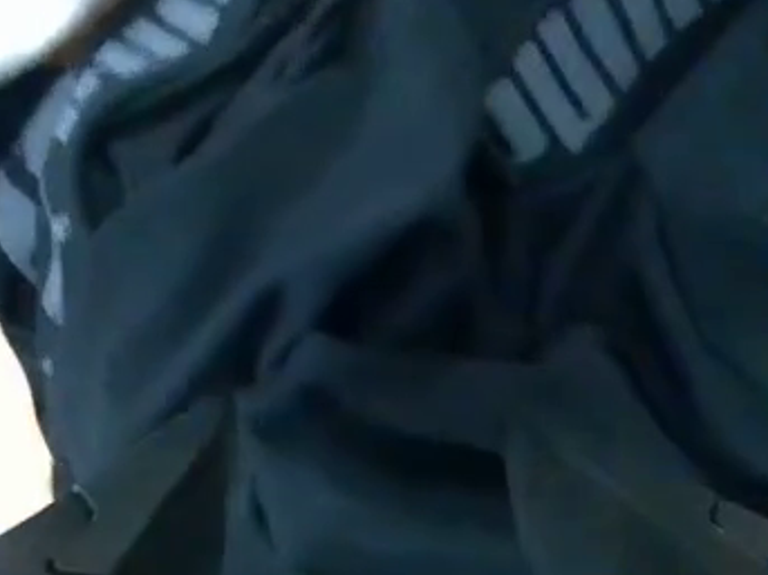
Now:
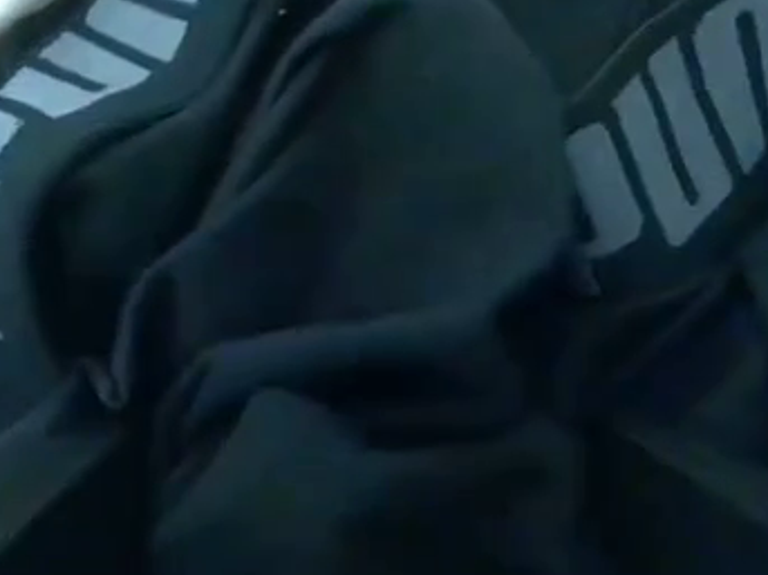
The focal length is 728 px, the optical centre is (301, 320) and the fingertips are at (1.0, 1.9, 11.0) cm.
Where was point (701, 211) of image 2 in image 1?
[592, 125]
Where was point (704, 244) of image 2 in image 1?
[598, 147]
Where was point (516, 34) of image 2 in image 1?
[454, 12]
